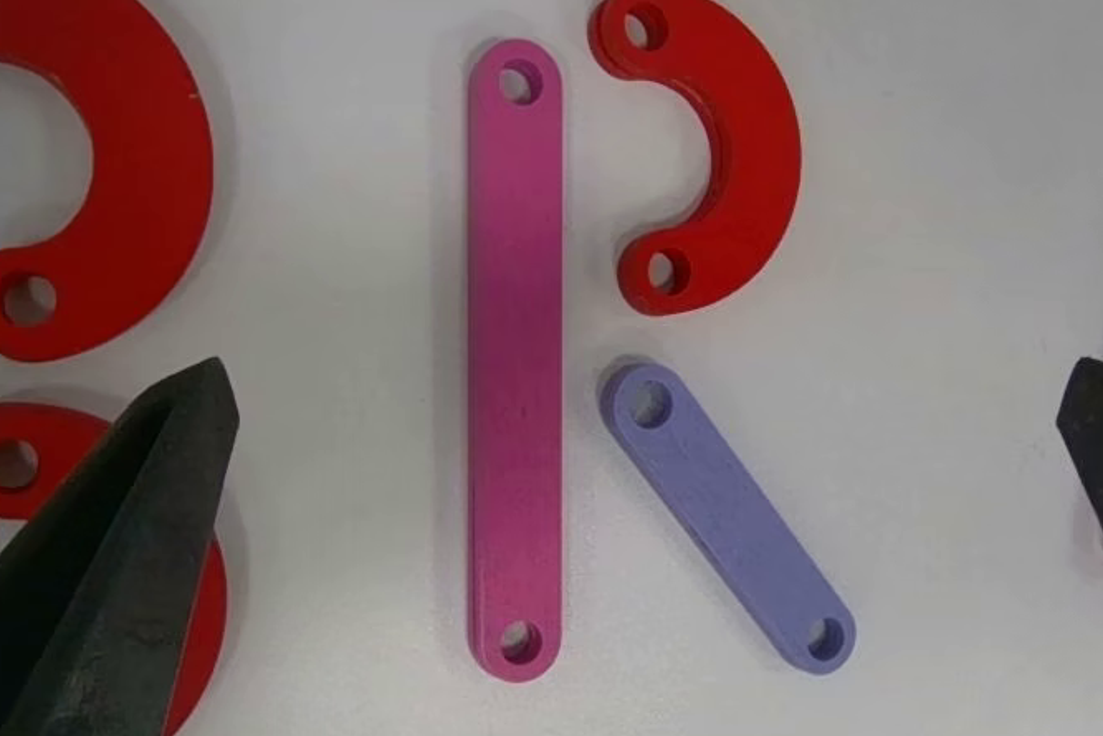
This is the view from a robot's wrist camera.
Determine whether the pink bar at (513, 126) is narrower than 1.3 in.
yep
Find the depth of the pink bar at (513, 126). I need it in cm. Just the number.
21.3
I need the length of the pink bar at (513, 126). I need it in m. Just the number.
0.129
